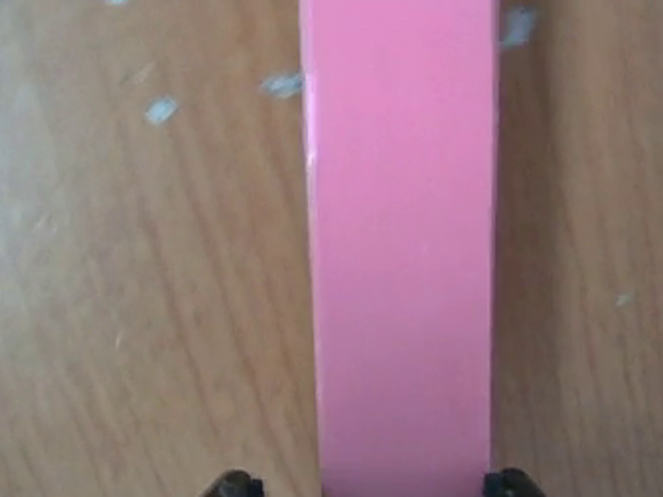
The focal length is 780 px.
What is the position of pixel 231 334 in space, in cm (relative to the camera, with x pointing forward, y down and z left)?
(11.1, 1.2, 1.4)

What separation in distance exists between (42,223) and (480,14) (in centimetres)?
6.4

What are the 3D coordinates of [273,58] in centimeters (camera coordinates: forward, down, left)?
(10.1, -2.5, 0.8)

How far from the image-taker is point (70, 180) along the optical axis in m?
0.104

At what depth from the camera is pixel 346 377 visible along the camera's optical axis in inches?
3.49

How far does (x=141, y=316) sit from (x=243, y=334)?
1.4cm

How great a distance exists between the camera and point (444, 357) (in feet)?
0.287

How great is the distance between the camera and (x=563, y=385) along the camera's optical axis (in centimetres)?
11.5

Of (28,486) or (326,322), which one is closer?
(326,322)

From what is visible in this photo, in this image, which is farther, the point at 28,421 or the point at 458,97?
the point at 28,421

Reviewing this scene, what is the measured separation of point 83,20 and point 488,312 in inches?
2.45

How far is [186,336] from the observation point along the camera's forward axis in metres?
0.111

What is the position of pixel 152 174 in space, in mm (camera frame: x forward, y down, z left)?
(104, -10, 24)

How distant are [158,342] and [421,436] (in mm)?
41

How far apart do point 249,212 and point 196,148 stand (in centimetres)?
1.1

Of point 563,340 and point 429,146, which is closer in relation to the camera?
point 429,146

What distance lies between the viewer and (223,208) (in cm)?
10.6

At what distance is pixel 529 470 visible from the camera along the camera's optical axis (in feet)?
0.390

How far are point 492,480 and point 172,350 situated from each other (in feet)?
0.158

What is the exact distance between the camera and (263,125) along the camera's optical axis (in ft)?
0.339

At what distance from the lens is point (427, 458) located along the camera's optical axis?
90 millimetres
